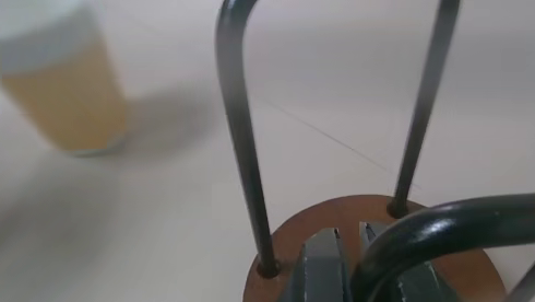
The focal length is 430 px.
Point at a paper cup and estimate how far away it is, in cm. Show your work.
Position in the image: (34, 32)
Edge pixels: (0, 83), (106, 50)
Apparent span = √((106 - 0)² + (83 - 50)²) = 111 px
Physical span ≈ 6.0 cm
Distance = focal length · physical span / apparent span = 430 · 6.0 / 111 = 23.2 cm
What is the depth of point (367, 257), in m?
0.069
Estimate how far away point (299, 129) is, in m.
0.286
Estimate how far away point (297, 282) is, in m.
0.073
